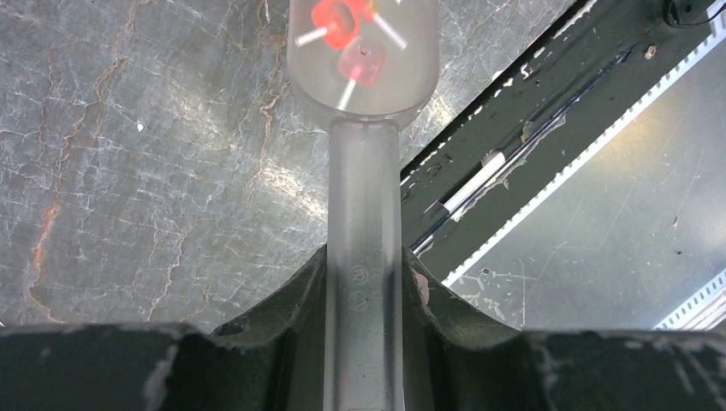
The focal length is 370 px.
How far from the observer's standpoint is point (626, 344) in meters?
0.033

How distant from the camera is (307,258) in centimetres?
32.0

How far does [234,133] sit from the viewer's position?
0.260m

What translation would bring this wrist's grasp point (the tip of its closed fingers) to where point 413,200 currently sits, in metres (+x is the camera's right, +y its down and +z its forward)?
(0.041, -0.024, 0.177)

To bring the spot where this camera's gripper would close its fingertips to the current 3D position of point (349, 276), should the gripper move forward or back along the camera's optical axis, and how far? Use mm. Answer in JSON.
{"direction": "back", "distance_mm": 31}

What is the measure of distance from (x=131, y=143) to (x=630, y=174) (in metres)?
0.456

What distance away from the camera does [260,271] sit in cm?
31.2

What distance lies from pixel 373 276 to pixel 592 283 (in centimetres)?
42.8

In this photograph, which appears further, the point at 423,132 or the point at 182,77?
the point at 423,132

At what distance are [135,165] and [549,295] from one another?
0.432m

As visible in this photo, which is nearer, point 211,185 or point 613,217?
point 211,185

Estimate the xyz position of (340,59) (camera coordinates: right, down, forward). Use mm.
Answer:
(-10, -51, 129)

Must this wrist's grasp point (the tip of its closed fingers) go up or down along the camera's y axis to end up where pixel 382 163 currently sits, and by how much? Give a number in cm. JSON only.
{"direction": "up", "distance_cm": 3.3}

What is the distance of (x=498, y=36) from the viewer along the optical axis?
28.5cm

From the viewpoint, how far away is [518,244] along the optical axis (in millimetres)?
381

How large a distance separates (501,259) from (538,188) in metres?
0.082

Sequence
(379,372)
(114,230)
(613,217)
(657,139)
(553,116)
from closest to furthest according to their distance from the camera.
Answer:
(379,372) → (114,230) → (553,116) → (657,139) → (613,217)

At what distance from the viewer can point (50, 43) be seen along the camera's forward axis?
211 millimetres

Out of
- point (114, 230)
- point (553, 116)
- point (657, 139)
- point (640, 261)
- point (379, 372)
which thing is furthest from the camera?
point (640, 261)

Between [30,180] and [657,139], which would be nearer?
[30,180]

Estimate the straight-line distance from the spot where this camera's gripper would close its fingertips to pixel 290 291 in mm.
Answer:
56

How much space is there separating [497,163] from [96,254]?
1.084 ft

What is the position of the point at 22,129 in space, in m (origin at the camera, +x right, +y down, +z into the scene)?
(-0.211, -0.047, 0.224)

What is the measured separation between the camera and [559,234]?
0.392 m

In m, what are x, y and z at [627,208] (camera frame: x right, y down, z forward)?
(0.287, 0.002, 0.407)

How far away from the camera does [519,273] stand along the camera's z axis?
15.74 inches

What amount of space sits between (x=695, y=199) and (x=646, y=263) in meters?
0.092
